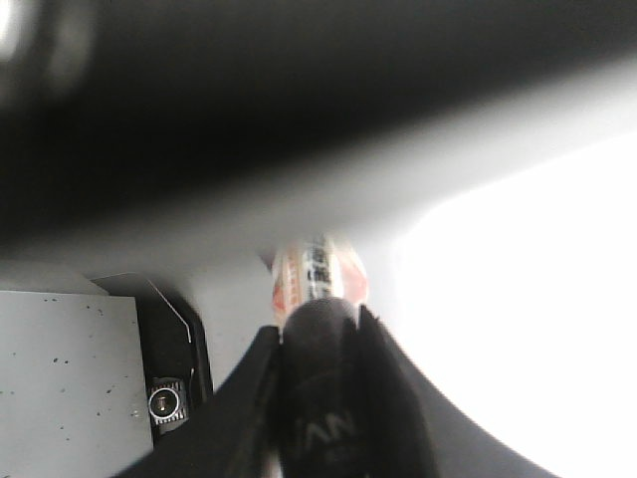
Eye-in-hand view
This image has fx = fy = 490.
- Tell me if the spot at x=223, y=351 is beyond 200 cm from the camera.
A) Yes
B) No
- B
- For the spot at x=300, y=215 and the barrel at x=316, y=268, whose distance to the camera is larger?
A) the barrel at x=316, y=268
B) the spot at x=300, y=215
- B
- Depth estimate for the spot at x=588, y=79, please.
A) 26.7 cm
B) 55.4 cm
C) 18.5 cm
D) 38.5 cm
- C
